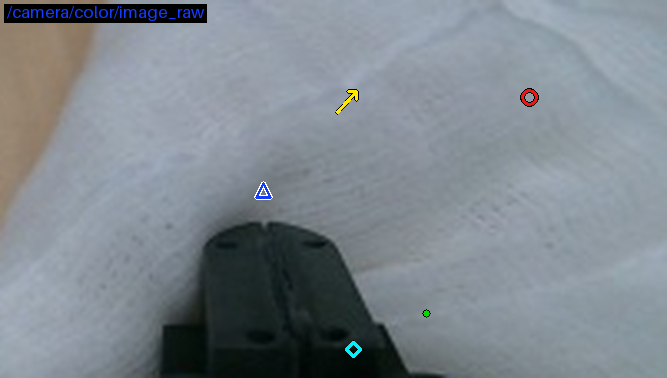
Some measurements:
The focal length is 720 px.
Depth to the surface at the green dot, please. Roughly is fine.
The depth is 4 inches.
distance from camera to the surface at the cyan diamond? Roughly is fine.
Estimated at 3 inches.
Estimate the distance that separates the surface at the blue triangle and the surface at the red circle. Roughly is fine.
My estimate is 2 inches.
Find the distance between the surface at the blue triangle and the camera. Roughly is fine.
That's 4 inches.
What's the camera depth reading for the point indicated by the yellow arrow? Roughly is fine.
Roughly 5 inches.
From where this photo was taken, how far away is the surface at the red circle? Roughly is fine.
Estimated at 5 inches.
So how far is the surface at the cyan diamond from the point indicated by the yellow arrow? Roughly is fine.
About 2 inches, straight-line.
